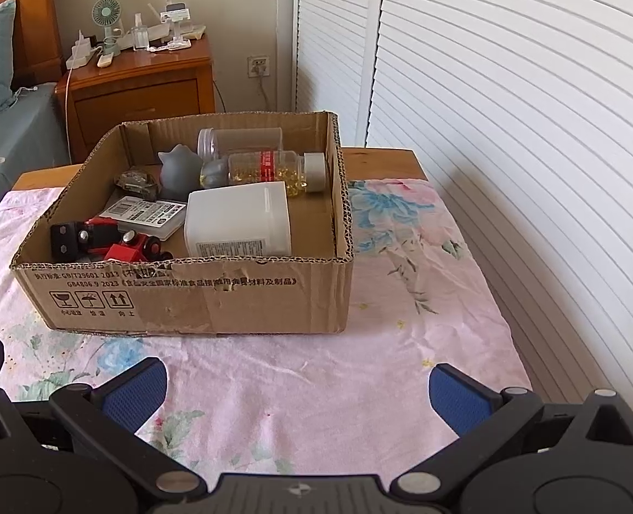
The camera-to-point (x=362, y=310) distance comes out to 323 millimeters.
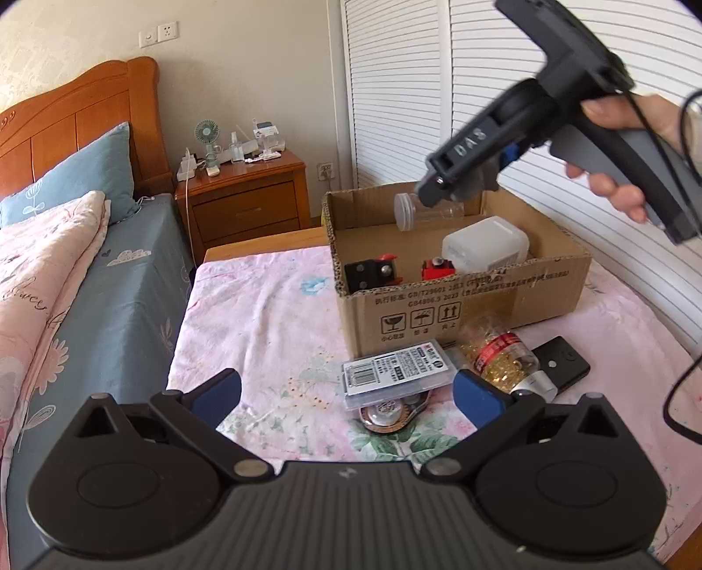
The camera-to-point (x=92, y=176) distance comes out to 802 millimeters.
